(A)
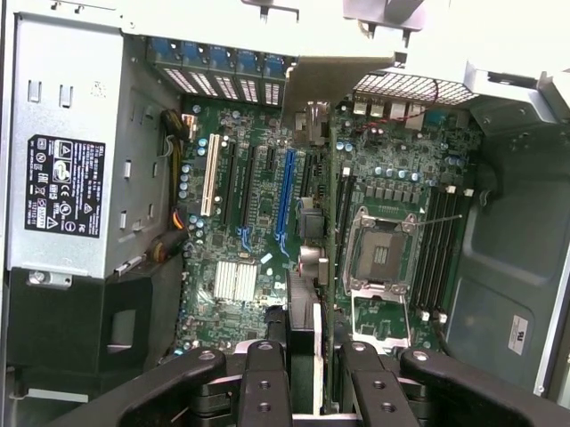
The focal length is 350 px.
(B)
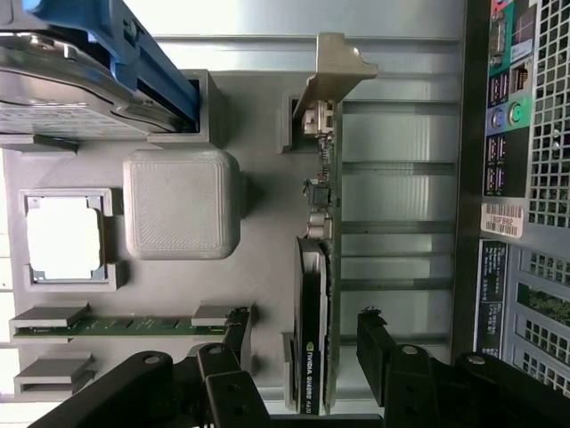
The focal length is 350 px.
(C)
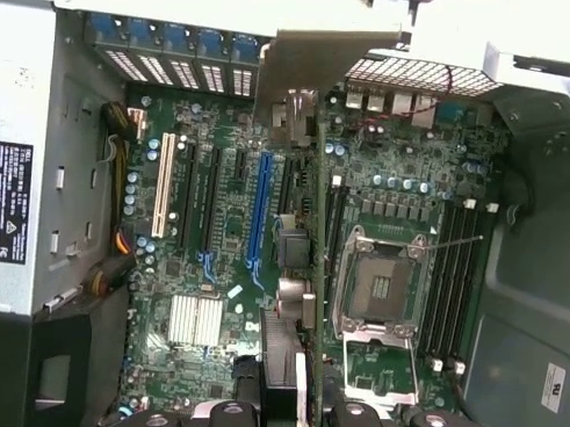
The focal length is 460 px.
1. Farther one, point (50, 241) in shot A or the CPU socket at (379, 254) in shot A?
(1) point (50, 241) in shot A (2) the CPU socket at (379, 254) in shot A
2
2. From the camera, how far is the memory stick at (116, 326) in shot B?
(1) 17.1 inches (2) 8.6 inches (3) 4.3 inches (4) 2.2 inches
2
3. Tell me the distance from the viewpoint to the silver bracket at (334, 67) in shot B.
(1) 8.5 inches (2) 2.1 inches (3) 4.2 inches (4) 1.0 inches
3
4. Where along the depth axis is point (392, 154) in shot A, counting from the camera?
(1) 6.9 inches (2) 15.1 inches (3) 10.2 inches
2
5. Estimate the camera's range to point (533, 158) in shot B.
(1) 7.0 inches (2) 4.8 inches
1
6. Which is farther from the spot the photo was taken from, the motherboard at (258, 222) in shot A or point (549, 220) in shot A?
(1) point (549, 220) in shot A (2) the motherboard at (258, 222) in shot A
2
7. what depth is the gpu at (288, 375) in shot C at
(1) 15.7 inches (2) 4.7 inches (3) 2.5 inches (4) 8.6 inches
2
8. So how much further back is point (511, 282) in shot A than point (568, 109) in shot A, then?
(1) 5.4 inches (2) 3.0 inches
2
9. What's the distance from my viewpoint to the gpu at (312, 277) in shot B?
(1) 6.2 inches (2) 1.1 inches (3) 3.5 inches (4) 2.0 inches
1
